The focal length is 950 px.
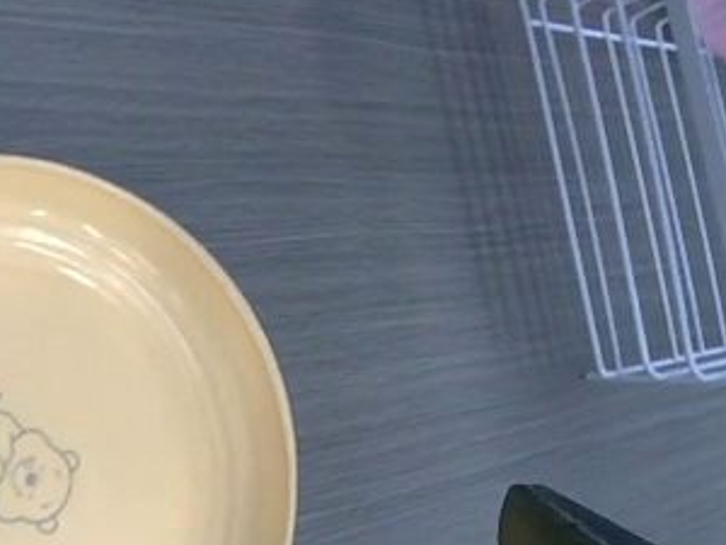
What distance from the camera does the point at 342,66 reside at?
0.468 meters

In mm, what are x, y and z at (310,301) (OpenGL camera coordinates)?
(-23, -13, -417)

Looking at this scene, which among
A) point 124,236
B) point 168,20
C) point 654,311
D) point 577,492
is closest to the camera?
point 124,236

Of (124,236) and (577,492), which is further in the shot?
(577,492)

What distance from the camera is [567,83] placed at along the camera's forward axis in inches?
23.32

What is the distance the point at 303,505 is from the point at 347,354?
7.2 centimetres

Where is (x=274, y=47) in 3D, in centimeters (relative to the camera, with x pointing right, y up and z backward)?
(-4.1, 10.1, -44.0)

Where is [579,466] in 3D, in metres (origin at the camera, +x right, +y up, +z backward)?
(0.114, -0.104, -0.514)

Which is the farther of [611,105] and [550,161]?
[611,105]

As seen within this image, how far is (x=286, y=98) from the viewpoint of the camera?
1.436 ft

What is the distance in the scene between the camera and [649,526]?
544 millimetres

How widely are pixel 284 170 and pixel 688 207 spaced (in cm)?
33.3

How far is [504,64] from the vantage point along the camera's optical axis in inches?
21.88

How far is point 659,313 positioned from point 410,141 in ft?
0.695

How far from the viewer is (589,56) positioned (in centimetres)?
61.2

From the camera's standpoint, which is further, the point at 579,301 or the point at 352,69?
the point at 579,301

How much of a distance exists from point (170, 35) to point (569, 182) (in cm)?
26.4

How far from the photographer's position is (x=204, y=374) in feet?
1.148

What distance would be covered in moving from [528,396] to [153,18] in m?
0.262

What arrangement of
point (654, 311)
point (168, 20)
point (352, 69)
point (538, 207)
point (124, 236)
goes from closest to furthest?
point (124, 236), point (168, 20), point (352, 69), point (538, 207), point (654, 311)

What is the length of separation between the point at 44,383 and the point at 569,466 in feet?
0.986

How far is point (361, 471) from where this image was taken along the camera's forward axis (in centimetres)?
41.3

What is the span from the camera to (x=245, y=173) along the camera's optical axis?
41.1 cm
